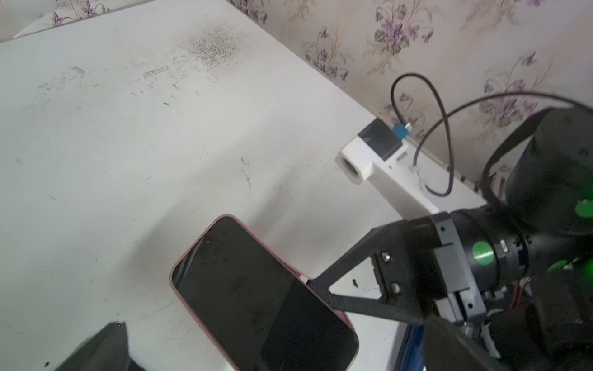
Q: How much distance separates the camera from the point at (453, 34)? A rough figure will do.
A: 0.54 metres or so.
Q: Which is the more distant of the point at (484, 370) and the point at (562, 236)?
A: The point at (562, 236) is more distant.
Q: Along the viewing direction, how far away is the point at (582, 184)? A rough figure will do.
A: About 0.19 metres from the camera.
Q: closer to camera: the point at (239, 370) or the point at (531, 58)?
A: Looks like the point at (239, 370).
